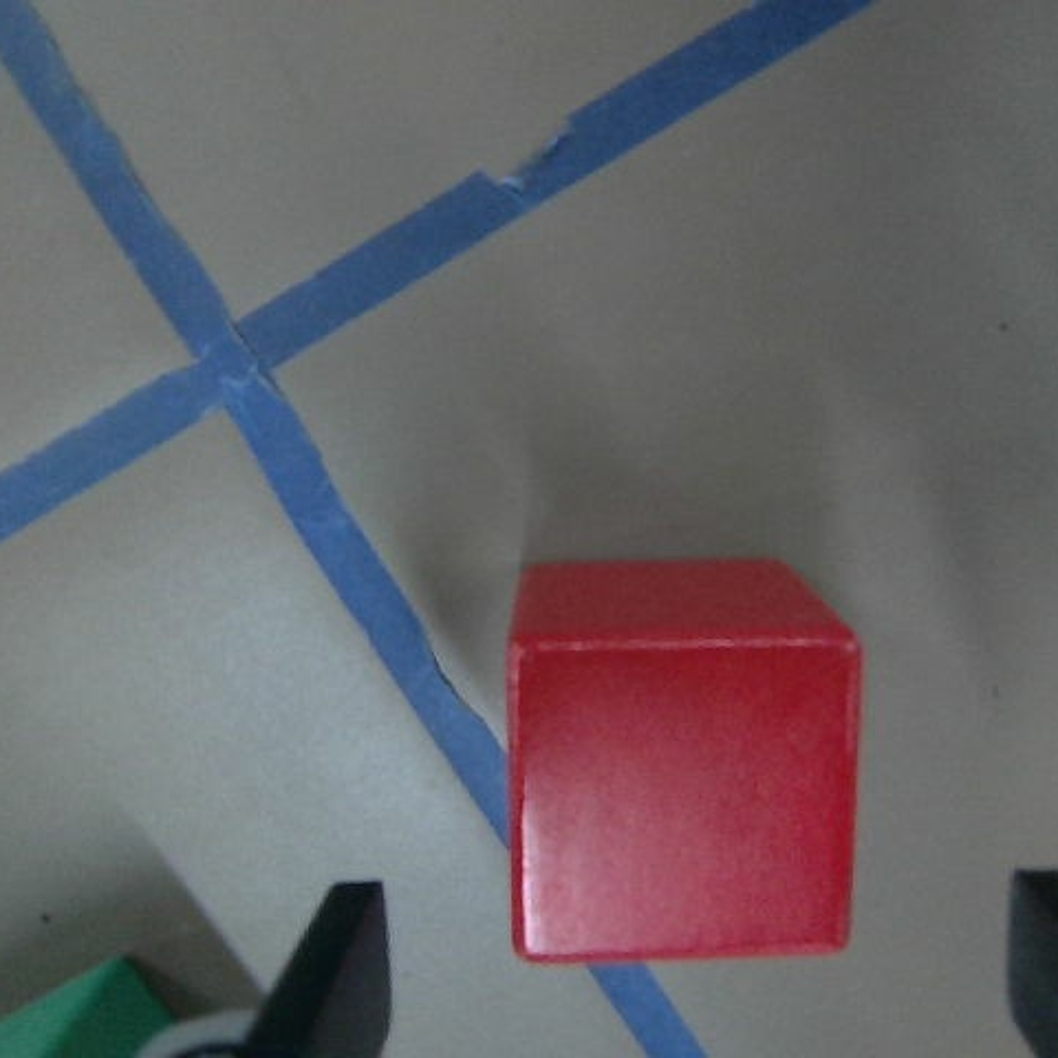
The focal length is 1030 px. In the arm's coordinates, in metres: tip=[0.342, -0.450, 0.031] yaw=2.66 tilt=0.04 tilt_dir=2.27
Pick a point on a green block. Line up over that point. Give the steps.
Green block: pixel (104, 1012)
Spot straight below the gripper: (690, 898)
Offset right in the image ≈ -0.103 m
Offset up in the image ≈ -0.029 m
Image right, in the arm's axes = (cos(yaw), sin(yaw)) = (cos(2.66), sin(2.66)) = (-0.886, 0.463)
Image up, in the arm's axes = (-sin(yaw), cos(yaw)) = (-0.463, -0.886)
Move = offset right × image right + offset up × image up = -0.103 × (-0.886, 0.463) + (-0.029) × (-0.463, -0.886) = (0.105, -0.022) m
Target = tip + move = (0.342, -0.450) + (0.105, -0.022) = (0.447, -0.472) m
Distance to move = √(0.105² + (-0.022)²) = 0.107 m
Lined up to begin with (within 0.02 m)? 0.107 ≥ 0.02, so no
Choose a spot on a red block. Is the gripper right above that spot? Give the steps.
Red block: pixel (686, 693)
Spot straight below the gripper: (690, 898)
Offset right in the image ≈ -0.002 m
Offset up in the image ≈ 0.038 m
Image right, in the arm's axes = (cos(yaw), sin(yaw)) = (cos(2.66), sin(2.66)) = (-0.886, 0.463)
Image up, in the arm's axes = (-sin(yaw), cos(yaw)) = (-0.463, -0.886)
Move = offset right × image right + offset up × image up = -0.002 × (-0.886, 0.463) + 0.038 × (-0.463, -0.886) = (-0.016, -0.035) m
Target = tip + move = (0.342, -0.450) + (-0.016, -0.035) = (0.326, -0.485) m
Distance to move = √((-0.016)² + (-0.035)²) = 0.038 m
Lined up (within 0.02 m)? 0.038 ≥ 0.02, so no
